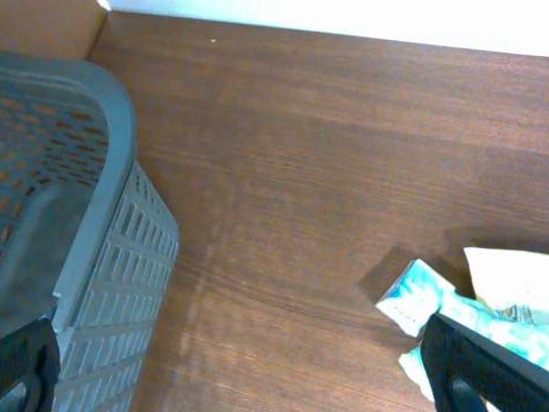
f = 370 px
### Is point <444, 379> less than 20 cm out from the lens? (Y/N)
Y.

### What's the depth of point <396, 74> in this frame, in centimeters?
Roughly 55.4 cm.

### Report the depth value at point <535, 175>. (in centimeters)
Roughly 49.6 cm.

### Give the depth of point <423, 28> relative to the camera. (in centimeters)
Roughly 54.9 cm.

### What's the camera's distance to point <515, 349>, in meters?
Roughly 0.377 m.

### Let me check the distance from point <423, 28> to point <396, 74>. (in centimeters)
Roughly 7.5 cm.

